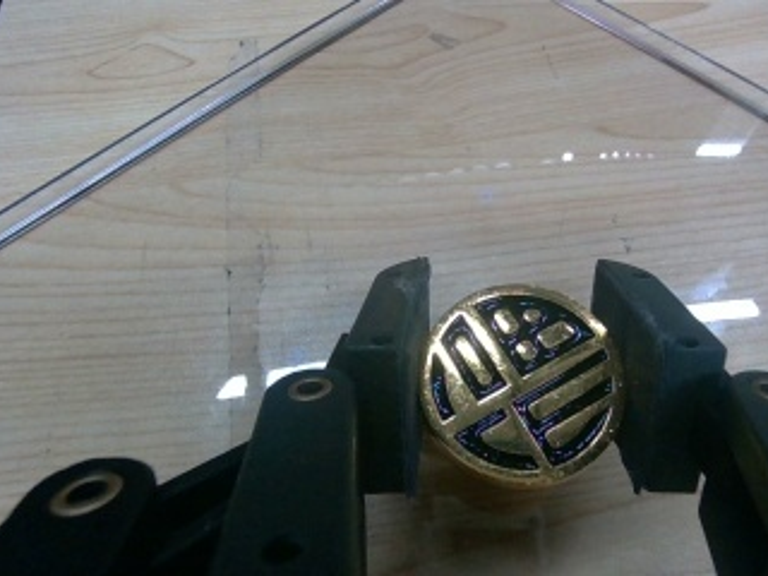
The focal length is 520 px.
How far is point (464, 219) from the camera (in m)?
0.136
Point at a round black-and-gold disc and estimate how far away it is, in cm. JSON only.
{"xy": [522, 378], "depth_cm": 7.9}
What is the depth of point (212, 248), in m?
0.131
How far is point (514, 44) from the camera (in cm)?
16.8
